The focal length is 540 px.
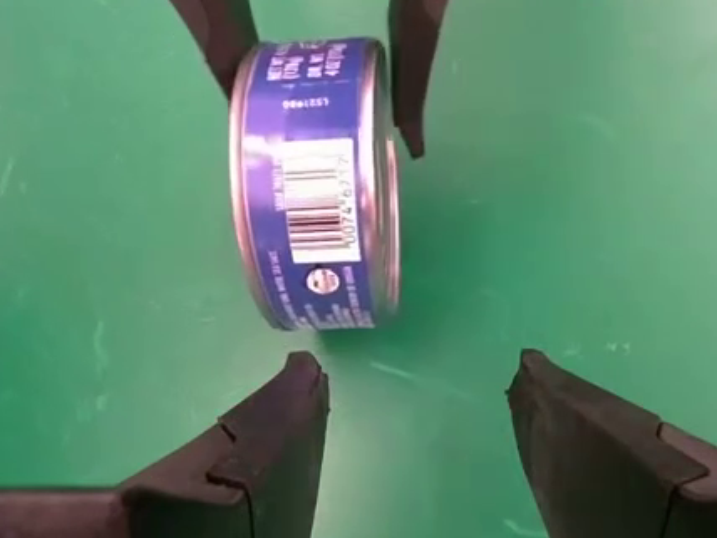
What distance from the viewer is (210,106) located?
0.250 metres

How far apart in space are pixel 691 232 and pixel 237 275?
16.6 centimetres

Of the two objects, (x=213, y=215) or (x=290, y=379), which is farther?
(x=213, y=215)

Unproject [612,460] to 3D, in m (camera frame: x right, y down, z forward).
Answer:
(0.032, 0.024, 0.068)

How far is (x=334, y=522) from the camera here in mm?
166

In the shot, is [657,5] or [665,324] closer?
[665,324]

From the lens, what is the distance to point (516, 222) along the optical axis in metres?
0.200

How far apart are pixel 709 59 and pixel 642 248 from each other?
0.303 feet

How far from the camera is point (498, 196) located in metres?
0.206

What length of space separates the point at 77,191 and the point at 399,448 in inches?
7.03

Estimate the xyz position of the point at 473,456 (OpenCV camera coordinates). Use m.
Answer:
(0.036, 0.059, 0.168)

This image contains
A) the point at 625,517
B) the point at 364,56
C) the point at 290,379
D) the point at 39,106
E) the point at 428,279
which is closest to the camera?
the point at 625,517

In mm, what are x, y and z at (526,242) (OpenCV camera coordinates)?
(61, -10, 196)

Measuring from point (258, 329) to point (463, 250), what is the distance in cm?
8.0

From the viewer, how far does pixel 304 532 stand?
8.3 cm

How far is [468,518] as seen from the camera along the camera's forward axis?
160mm

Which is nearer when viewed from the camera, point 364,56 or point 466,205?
point 364,56

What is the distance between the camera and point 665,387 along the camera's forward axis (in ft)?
0.547

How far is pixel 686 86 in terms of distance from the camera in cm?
21.3

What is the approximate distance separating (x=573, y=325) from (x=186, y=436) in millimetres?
137

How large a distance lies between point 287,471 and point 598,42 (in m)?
0.228

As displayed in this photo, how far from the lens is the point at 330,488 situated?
0.171 m

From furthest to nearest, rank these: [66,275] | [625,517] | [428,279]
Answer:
1. [66,275]
2. [428,279]
3. [625,517]
